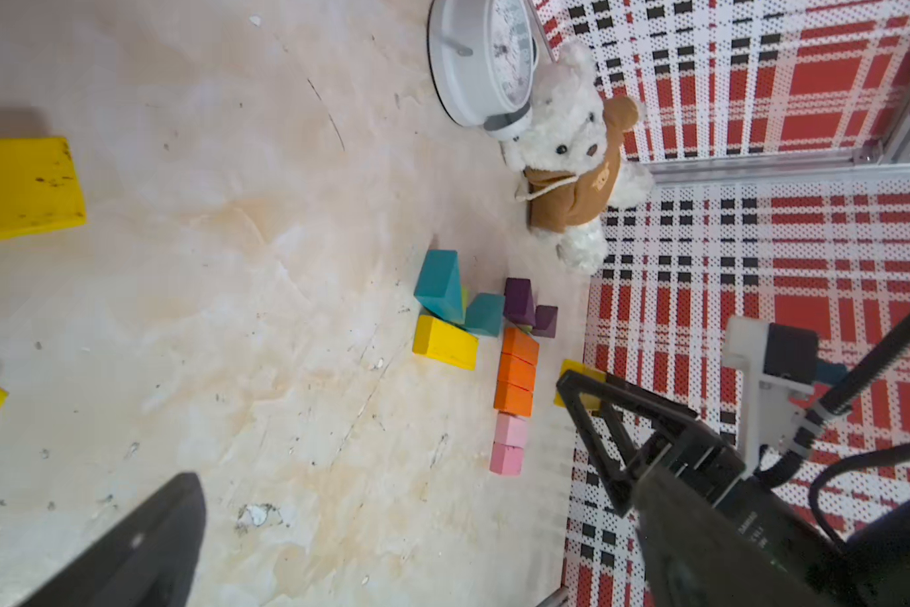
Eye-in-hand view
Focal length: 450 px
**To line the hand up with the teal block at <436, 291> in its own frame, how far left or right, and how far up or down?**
Right 1.5 cm, down 10.4 cm

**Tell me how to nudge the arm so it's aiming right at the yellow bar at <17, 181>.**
Left 13.1 cm, up 3.9 cm

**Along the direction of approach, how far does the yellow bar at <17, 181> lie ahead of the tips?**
7.7 cm

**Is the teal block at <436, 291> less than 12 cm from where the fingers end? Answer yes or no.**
No

